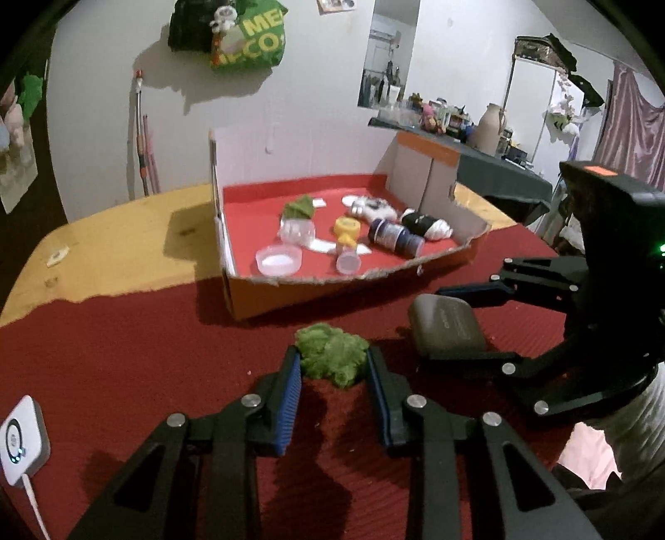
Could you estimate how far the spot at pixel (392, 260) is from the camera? Its depth is about 23.5 centimetres.
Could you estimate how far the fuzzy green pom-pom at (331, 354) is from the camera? Its depth is about 10.5 centimetres.
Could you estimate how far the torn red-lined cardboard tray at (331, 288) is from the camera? Its depth is about 16.5 centimetres.
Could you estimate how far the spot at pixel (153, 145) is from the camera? Its depth is about 82.8 centimetres.
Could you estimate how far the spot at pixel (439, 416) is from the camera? Its depth is about 6.4 centimetres.
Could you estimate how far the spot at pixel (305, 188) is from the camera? Its depth is about 32.3 centimetres.
